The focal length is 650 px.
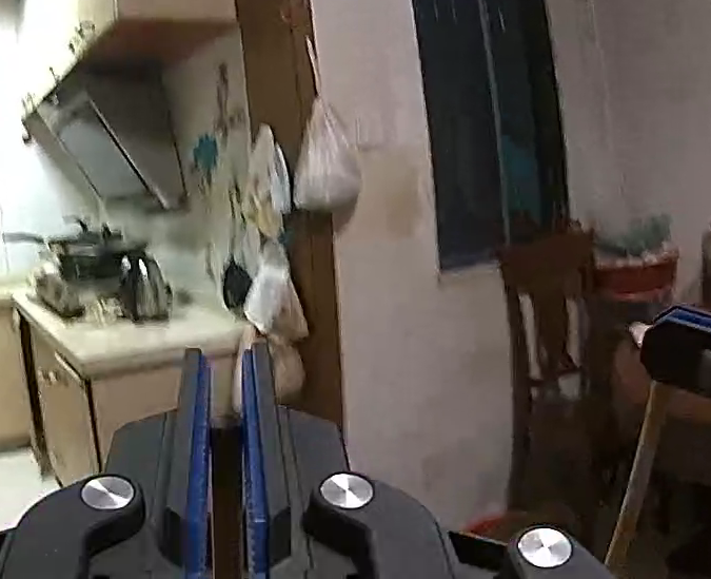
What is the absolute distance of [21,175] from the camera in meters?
3.10

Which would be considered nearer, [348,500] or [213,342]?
[348,500]

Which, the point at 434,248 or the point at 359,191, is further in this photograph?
the point at 434,248

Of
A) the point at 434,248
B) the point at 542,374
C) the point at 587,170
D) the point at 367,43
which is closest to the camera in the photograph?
the point at 367,43

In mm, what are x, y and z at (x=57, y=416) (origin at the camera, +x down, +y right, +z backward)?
(469, -1010, -2063)

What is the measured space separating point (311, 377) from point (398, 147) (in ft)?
2.11

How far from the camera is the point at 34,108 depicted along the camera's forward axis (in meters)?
2.61

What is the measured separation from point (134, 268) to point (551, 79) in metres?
1.67

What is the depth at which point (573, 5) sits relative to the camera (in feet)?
7.33

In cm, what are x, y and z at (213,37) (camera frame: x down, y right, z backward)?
(-76.8, -42.1, -184.2)

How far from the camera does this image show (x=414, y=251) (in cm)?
176.8

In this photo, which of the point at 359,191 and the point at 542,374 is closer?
the point at 359,191

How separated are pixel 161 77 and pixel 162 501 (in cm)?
239.4

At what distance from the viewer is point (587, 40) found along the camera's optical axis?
7.371ft

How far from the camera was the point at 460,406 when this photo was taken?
76.41 inches

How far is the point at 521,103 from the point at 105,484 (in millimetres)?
2318

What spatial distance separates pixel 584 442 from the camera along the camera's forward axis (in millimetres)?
1879

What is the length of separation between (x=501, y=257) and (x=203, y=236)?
100.5 cm

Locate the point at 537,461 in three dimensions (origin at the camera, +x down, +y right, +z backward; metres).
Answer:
(0.570, 0.613, -2.039)

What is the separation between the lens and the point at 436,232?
5.957 ft

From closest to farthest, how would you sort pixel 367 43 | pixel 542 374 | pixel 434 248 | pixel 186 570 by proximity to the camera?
1. pixel 186 570
2. pixel 367 43
3. pixel 434 248
4. pixel 542 374

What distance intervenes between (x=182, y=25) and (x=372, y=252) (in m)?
0.82

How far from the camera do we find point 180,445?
0.310 ft
